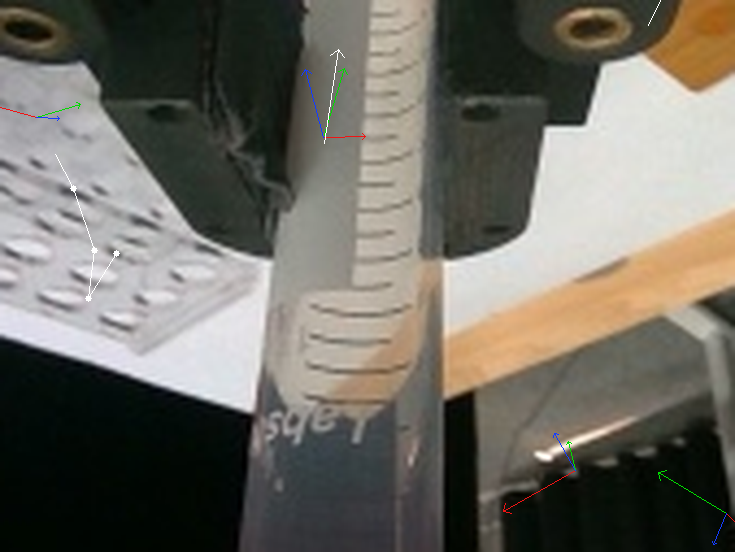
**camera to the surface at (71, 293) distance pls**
It's 34.7 centimeters away.

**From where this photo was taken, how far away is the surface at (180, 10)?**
Depth: 6.9 centimeters.

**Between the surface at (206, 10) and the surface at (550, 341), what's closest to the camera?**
The surface at (206, 10) sits closer.

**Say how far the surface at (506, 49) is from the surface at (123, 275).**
About 28.1 centimeters.

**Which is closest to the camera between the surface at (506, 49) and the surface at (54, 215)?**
The nearer one is the surface at (506, 49).

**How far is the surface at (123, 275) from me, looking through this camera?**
It's 33.2 centimeters away.

